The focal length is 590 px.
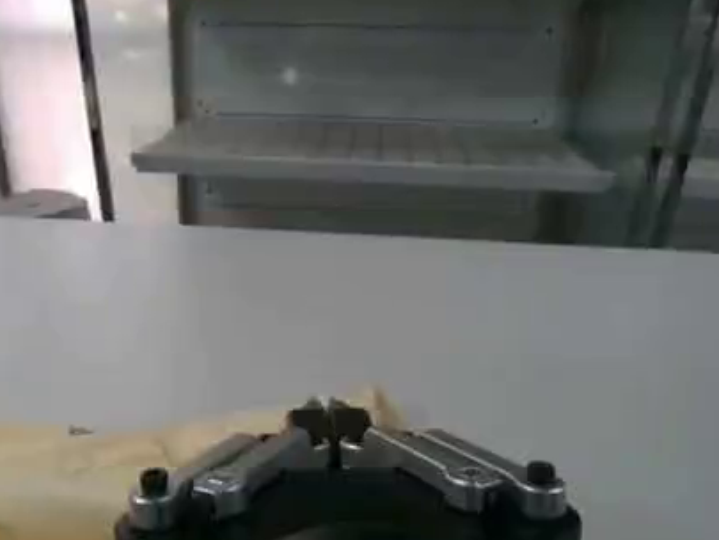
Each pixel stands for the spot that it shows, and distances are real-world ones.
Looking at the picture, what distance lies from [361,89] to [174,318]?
1082mm

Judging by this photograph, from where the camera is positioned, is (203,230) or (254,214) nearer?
(203,230)

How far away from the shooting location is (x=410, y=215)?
147.6 centimetres

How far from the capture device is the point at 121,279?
0.470 meters

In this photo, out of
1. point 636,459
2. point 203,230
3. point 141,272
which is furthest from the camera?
point 203,230

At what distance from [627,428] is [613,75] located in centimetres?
103.7

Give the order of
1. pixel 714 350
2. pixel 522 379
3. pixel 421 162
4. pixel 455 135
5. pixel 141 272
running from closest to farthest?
1. pixel 522 379
2. pixel 714 350
3. pixel 141 272
4. pixel 421 162
5. pixel 455 135

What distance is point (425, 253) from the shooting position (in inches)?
21.66

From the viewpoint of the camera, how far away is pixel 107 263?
499 mm

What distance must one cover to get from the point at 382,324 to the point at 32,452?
237 millimetres

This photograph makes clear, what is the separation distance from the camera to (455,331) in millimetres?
422

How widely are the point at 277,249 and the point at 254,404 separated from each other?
236mm

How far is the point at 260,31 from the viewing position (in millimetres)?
1350

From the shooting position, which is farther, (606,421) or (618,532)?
(606,421)

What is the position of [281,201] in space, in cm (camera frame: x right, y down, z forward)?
(-20.0, -17.1, 148.3)

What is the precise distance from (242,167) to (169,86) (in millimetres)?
615

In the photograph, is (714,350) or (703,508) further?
(714,350)

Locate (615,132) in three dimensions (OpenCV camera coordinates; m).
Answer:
(0.475, -0.256, 1.146)

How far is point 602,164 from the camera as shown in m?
1.177

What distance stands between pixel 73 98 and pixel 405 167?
1102mm

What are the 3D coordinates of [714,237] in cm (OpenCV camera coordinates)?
(82.5, -7.5, 143.5)

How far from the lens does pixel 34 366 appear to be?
1.157 ft

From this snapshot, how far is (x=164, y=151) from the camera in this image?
1121 mm
